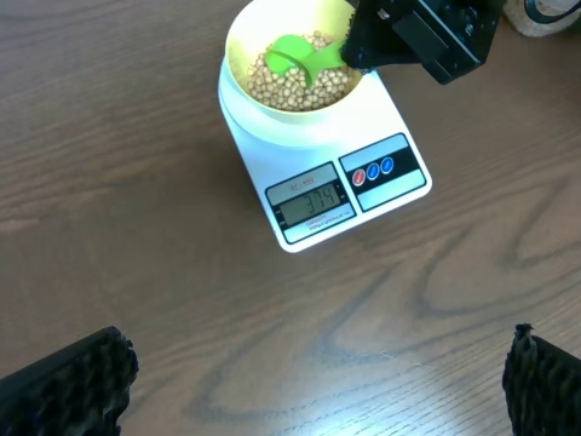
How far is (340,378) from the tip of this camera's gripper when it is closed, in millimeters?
260

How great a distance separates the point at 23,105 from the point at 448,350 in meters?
0.471

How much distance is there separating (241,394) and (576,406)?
30.4cm

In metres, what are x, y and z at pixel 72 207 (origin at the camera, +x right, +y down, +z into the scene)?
(-0.203, -0.010, 0.384)

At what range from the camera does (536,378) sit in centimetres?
7.9

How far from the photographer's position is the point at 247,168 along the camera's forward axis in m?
0.360

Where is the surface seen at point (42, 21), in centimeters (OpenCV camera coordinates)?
(-26.3, -21.0, 44.0)

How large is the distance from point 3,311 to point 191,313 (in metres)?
0.166

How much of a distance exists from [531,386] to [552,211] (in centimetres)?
34.0

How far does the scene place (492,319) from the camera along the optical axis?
1.096ft

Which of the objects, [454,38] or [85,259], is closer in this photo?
[454,38]

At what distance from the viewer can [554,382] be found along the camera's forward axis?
73mm

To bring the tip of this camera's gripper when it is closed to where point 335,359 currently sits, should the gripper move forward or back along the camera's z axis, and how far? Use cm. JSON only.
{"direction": "forward", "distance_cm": 24.0}

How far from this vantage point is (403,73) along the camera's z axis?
0.399 metres

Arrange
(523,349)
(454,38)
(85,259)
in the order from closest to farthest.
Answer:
(523,349)
(454,38)
(85,259)

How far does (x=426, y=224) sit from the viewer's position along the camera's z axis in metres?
0.358

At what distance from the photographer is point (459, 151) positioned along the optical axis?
0.374 m

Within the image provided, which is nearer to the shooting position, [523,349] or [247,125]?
[523,349]

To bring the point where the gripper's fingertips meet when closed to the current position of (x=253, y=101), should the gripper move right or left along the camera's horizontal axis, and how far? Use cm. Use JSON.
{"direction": "left", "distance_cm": 3.5}

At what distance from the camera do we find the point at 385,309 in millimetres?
342

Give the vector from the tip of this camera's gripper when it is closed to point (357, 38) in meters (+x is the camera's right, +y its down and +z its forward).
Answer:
(0.036, -0.149, 0.154)

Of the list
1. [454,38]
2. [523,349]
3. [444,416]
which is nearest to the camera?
[523,349]

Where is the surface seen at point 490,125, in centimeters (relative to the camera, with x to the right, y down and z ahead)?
(20.2, -9.3, 37.9)

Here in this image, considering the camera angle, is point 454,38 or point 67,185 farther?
point 67,185

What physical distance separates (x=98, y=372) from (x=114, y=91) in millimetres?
390

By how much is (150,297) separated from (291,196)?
0.153 m

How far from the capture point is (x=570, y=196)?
356mm
